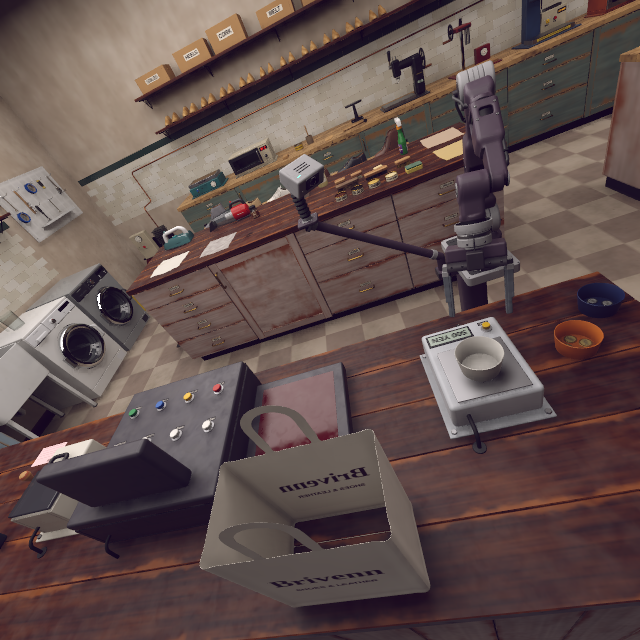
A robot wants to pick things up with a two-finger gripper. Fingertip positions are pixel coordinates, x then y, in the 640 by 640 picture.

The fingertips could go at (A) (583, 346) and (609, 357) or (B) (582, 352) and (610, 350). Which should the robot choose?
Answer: A

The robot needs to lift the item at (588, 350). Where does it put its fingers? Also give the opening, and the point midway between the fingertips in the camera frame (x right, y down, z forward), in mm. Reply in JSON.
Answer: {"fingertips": [[551, 344], [597, 358]], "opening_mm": 90, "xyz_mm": [592, 73, 745]}

